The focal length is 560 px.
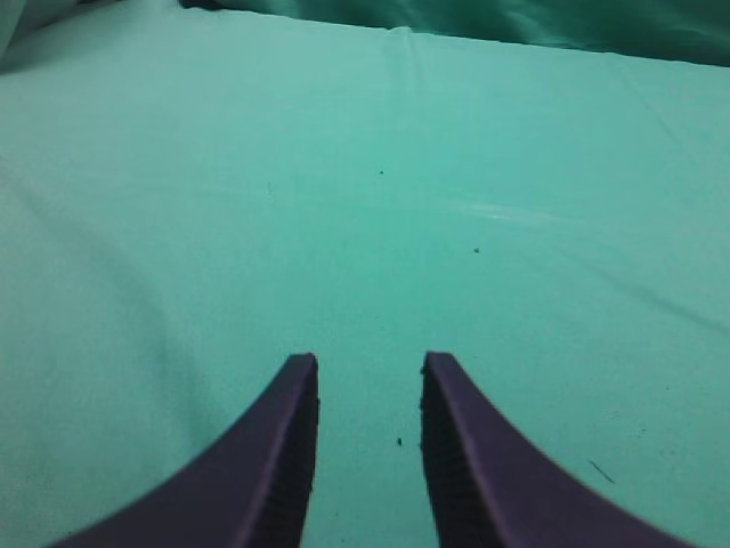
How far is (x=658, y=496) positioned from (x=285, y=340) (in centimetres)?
18.4

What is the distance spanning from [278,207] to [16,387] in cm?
18.2

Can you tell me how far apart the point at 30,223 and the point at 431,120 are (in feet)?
1.03

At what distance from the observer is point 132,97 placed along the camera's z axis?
475 millimetres

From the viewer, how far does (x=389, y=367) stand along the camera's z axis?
0.935 ft

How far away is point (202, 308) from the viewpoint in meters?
0.31

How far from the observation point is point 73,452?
24.0cm

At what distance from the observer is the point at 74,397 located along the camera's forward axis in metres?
0.26

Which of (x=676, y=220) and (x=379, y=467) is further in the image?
(x=676, y=220)

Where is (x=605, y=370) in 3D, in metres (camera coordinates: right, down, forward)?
(0.125, 0.060, 0.294)

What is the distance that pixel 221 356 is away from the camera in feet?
0.93

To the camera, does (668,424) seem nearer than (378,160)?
Yes

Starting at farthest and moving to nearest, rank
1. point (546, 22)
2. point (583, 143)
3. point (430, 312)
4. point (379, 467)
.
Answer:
point (546, 22)
point (583, 143)
point (430, 312)
point (379, 467)

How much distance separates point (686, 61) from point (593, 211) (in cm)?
36.9

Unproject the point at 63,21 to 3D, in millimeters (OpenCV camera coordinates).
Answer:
(-297, -230, 557)

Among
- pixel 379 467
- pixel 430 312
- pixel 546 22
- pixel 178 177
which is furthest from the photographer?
pixel 546 22

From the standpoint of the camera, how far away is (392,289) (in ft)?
1.08

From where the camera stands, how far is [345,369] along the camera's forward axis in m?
0.28

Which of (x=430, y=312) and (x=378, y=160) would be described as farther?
(x=378, y=160)

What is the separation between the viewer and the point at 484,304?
0.32 metres

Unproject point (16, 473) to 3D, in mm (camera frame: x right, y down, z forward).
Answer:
(-142, 89, 231)

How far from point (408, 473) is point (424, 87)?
1.285 feet

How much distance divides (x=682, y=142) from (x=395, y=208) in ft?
0.93
